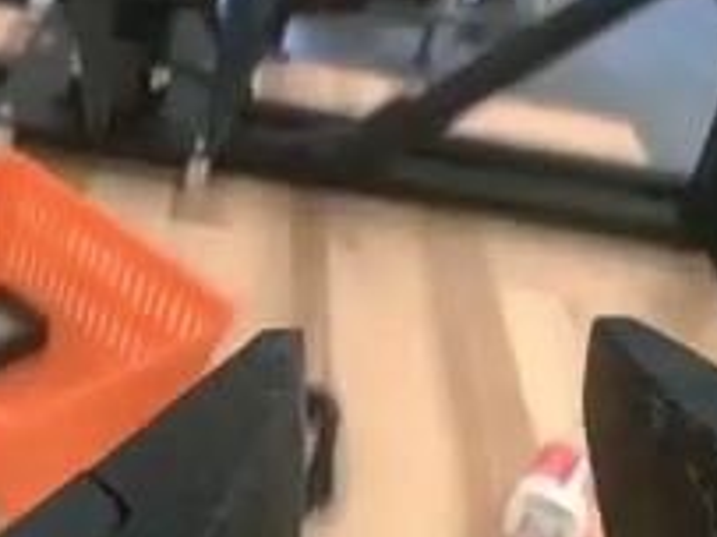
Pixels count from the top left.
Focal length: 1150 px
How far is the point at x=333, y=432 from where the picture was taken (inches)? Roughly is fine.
17in.
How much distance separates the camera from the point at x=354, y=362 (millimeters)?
529mm.
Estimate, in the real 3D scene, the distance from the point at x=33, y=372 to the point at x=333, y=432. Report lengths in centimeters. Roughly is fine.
13cm.
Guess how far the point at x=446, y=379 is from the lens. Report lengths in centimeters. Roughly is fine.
53cm.
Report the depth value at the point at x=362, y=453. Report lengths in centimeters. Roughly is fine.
48cm.
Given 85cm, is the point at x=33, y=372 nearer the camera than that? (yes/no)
Yes.
